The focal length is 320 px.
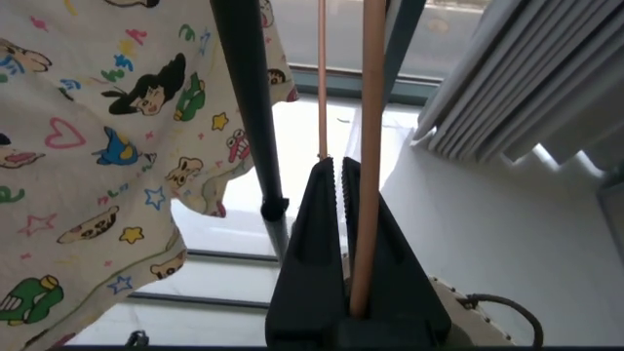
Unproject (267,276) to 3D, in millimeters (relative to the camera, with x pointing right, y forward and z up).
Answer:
(-154, 1097, -359)

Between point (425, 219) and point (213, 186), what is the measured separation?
964 millimetres

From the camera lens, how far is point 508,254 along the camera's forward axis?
117.7 cm

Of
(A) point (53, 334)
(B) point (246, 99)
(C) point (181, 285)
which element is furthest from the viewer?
(C) point (181, 285)

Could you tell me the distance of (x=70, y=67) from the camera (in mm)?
195

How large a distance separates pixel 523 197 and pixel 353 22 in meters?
0.956

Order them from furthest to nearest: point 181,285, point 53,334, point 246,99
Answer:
point 181,285 → point 53,334 → point 246,99

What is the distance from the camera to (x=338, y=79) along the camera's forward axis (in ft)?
4.458

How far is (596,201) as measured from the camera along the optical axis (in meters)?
1.273

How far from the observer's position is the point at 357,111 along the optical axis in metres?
1.364

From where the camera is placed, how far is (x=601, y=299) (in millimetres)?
1143

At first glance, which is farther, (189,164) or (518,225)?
(518,225)

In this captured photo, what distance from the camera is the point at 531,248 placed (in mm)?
1193

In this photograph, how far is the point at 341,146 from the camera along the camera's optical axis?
128.5 centimetres

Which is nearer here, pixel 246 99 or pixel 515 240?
pixel 246 99

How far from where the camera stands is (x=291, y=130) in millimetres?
1378

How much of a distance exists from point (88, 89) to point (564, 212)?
1.572m

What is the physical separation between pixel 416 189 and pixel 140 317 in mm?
1083

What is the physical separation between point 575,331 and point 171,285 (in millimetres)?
1421

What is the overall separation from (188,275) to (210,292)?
3.83 inches

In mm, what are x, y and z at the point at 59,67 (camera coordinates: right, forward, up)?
(-155, 191, 65)

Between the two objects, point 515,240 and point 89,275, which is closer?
point 89,275

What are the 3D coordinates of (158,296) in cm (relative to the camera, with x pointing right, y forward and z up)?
(-51.4, 104.6, -41.5)
